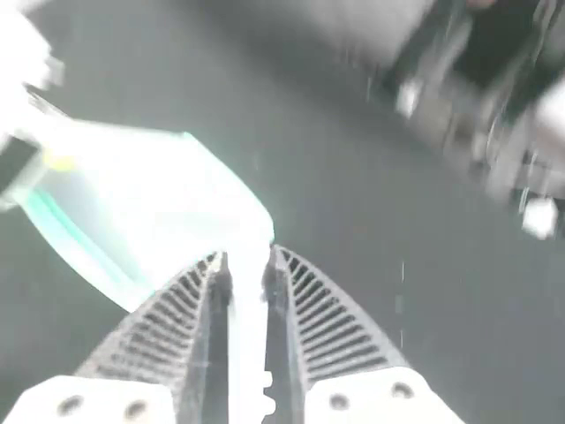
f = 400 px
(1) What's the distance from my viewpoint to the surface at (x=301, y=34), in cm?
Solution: 51.4 cm
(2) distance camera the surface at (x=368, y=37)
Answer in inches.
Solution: 24.9 in
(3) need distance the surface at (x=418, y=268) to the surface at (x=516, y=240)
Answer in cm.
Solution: 12.8 cm
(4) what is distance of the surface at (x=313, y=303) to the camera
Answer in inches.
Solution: 4.2 in
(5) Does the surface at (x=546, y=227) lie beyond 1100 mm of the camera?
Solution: nope
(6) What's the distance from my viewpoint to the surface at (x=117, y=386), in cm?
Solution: 7.7 cm
